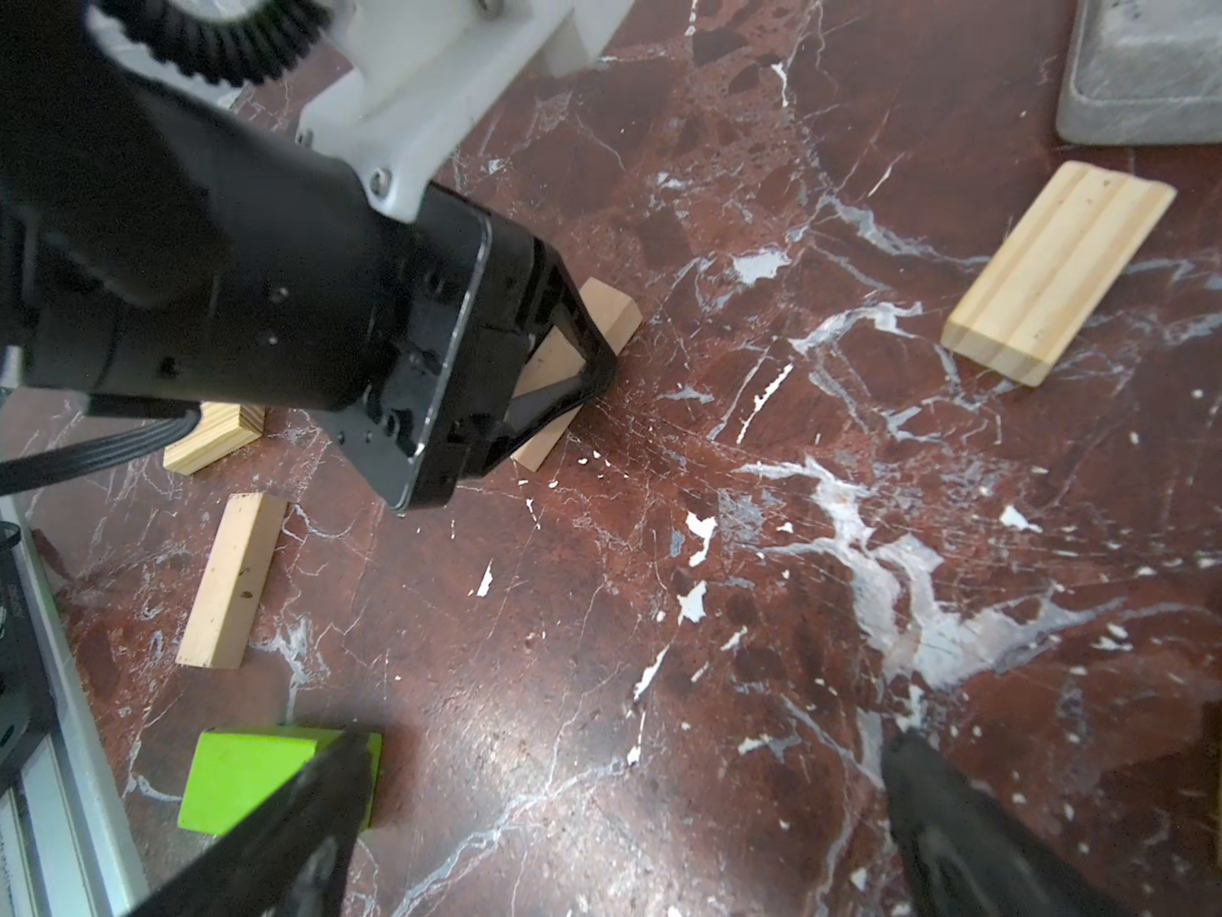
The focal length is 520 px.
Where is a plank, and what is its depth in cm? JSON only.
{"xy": [230, 425], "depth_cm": 28.2}
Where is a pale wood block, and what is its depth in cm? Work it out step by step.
Position in the image: (220, 625)
Edge pixels: (204, 573), (261, 590)
Apparent size = sqrt((261 - 204)^2 + (590 - 573)^2) = 59 px
Actual size ≈ 2.7 cm
Distance from the camera = focal length * actual size / apparent size = 520 * 2.7 / 59 = 23.8 cm
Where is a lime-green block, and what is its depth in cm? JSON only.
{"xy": [245, 766], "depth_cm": 18.0}
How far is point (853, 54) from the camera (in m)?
0.221
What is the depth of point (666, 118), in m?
0.252
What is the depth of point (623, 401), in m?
0.207
